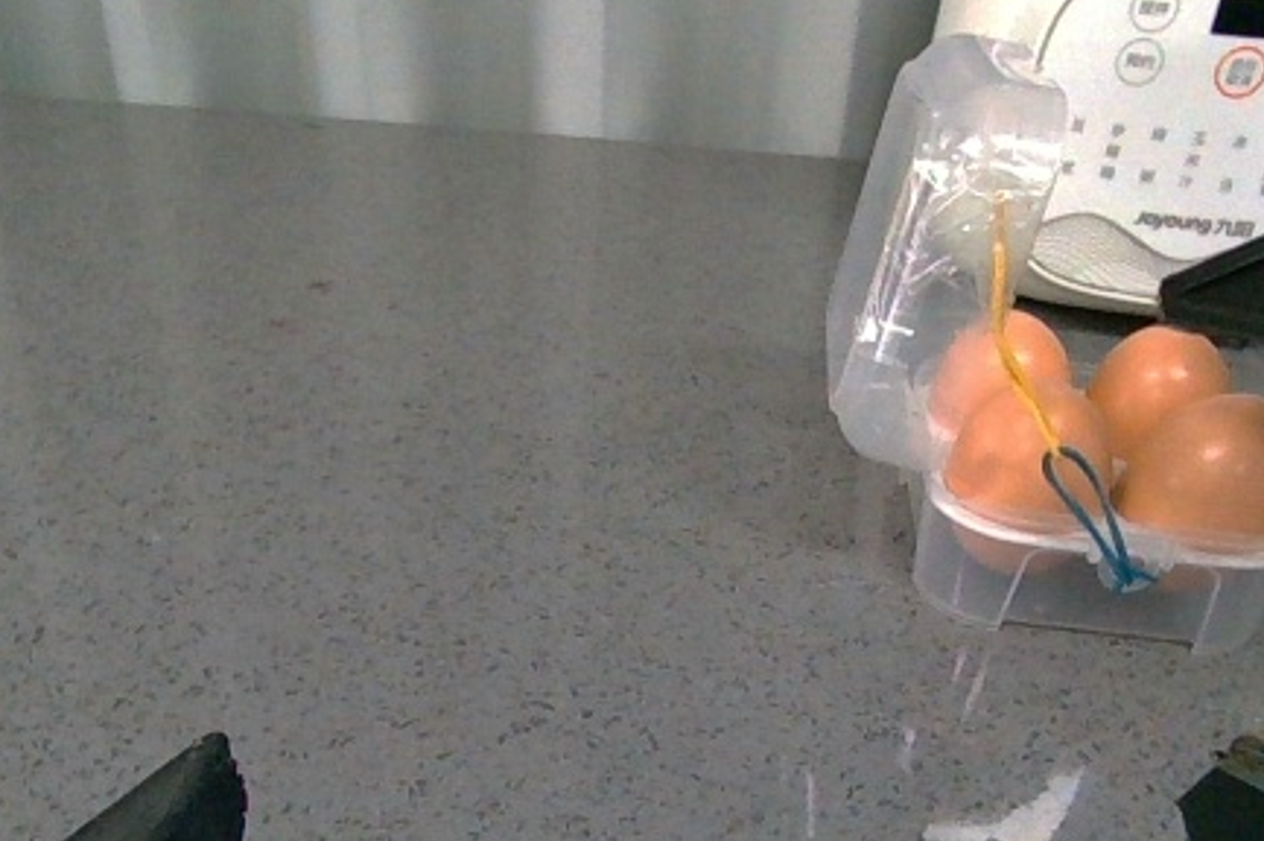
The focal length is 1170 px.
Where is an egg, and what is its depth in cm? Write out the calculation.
Location: (1212, 480)
Endpoints: (1191, 540), (1245, 395)
Apparent size = √((1245 − 1191)² + (540 − 395)²) = 155 px
Actual size ≈ 4.3 cm
Depth = focal length × actual size ÷ apparent size = 1170 × 4.3 ÷ 155 = 32.5 cm
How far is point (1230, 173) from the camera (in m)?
0.46
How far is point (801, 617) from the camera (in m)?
0.33
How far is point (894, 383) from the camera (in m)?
0.35
